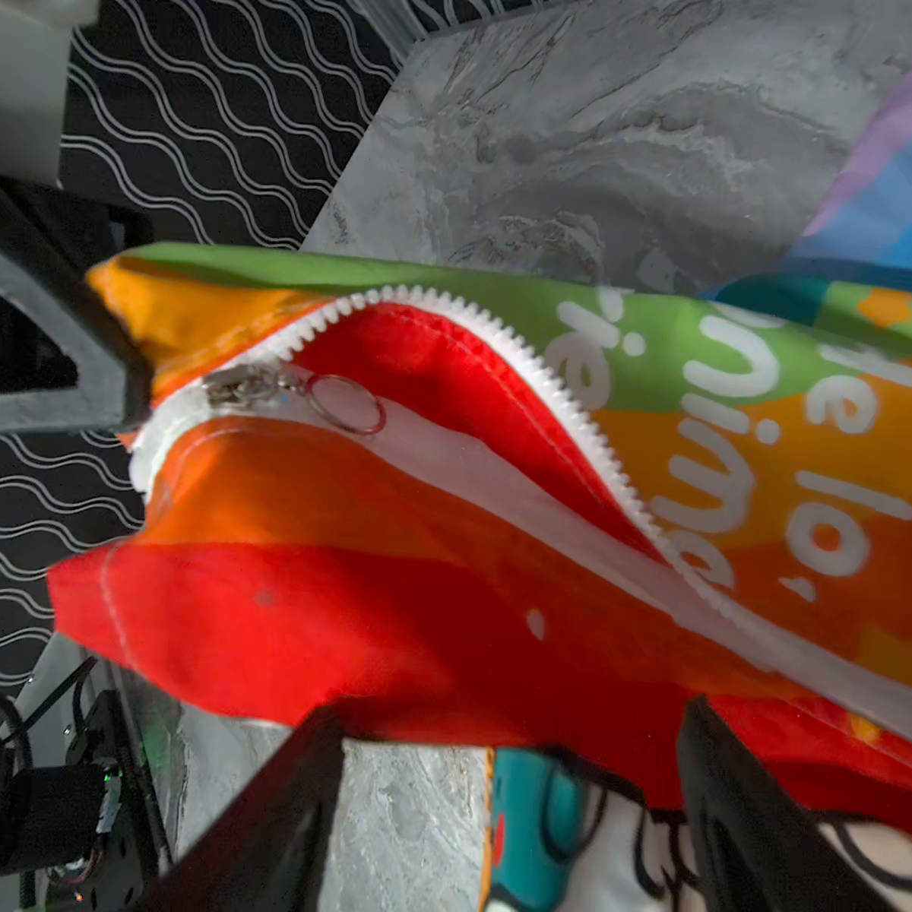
the metal slider at [246, 386] target offset from fingertips	Left 5.8 centimeters, then up 4.6 centimeters, then forward 4.8 centimeters
